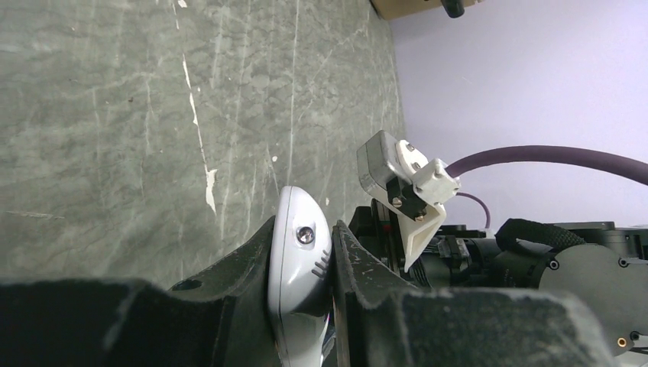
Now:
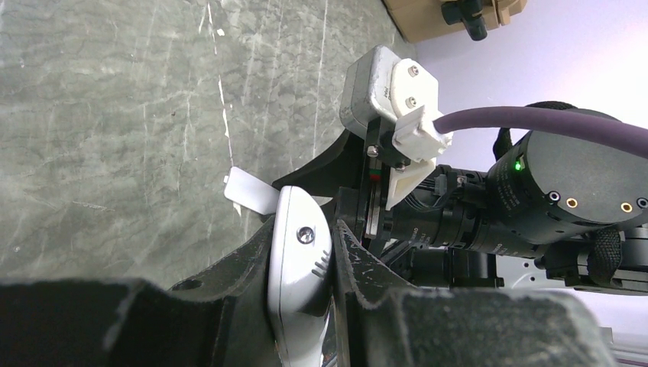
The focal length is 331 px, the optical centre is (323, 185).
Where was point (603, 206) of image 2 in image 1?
moved
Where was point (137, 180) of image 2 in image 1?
[90, 180]
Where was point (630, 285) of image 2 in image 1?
moved
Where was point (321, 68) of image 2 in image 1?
[296, 46]
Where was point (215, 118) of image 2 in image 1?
[180, 103]
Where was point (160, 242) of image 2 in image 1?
[124, 250]
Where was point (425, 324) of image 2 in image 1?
on the gripper
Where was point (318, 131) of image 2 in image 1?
[295, 115]
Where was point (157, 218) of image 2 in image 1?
[117, 222]
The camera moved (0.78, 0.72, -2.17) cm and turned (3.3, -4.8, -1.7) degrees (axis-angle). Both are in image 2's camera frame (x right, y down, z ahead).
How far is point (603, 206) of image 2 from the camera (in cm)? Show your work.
Same point in image 1: it moved, so can't triangulate
Estimated depth: about 14.1 cm
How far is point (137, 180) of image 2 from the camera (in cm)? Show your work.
Same point in image 1: (90, 180)
Lens distortion: small
Without the rotation = (90, 180) rotated by (-3.3, 4.8, 1.7) degrees = (129, 193)
Parallax in y = 193 - 180 = 13 px
Pixels from centre = 193 - 185 = 8 px
Depth = (focal length * move down - pixels from centre * move ahead) / parallax = (331 * 0.72 - 8 * (-2.17)) / 13 = (238.32 - (-17.36)) / 13 = 255.68 / 13 = 19.7 cm
